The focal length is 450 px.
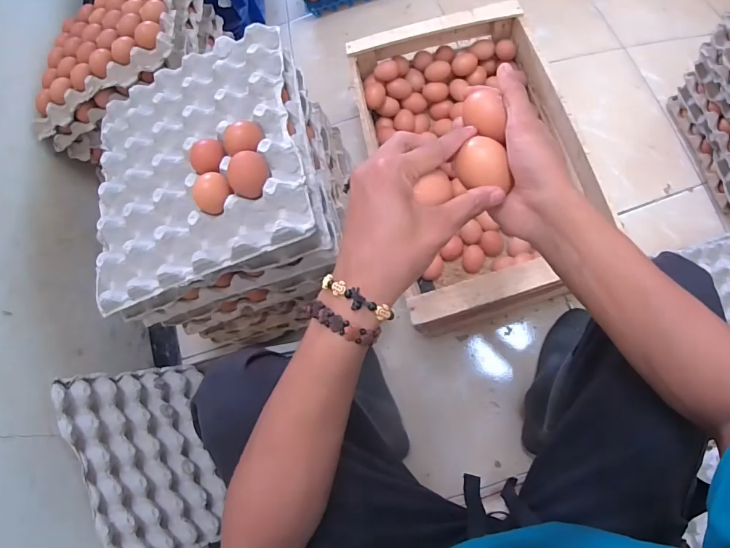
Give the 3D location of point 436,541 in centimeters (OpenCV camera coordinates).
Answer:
(5.8, 28.6, 41.3)

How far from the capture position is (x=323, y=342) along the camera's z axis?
0.955 ft

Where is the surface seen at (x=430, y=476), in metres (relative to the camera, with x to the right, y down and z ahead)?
(0.103, 0.379, 0.771)

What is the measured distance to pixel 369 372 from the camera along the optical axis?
2.556 ft

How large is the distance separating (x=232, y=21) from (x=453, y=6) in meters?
0.573

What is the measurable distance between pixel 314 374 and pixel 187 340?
0.762 metres

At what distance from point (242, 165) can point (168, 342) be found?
635 mm

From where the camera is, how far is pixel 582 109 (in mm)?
870

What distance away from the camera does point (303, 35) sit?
1.069m

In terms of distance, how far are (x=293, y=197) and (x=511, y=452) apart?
598mm

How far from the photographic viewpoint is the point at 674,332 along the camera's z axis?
0.861 ft

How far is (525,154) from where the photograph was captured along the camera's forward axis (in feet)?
0.968

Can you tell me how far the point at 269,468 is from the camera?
11.39 inches

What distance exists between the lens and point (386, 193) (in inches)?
11.35

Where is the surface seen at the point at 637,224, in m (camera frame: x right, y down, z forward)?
(0.528, -0.092, 0.754)

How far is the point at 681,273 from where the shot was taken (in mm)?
354
